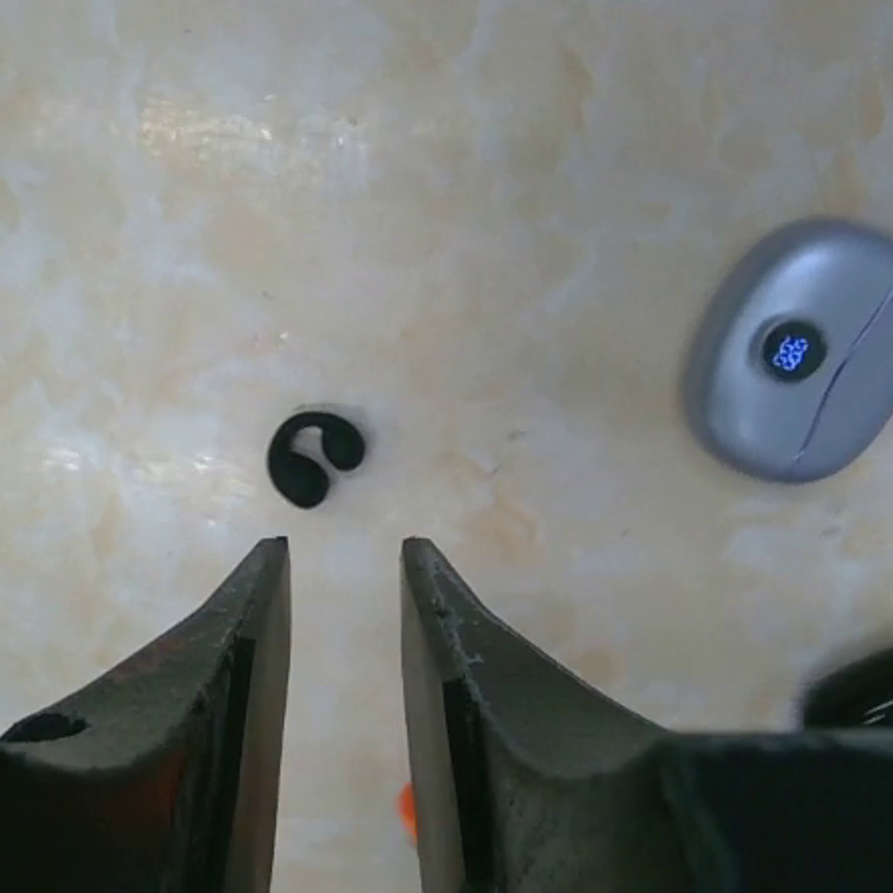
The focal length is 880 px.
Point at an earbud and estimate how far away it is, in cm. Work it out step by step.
Pixel: (295, 472)
Edges: (277, 488), (345, 420)
Size in pixels = sqrt((345 - 277)^2 + (488 - 420)^2) = 96 px
Actual size ≈ 2.7 cm
Depth = focal length * actual size / size in pixels = 880 * 2.7 / 96 = 24.8 cm
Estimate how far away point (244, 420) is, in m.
0.239
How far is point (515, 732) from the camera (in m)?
0.069
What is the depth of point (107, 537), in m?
0.252
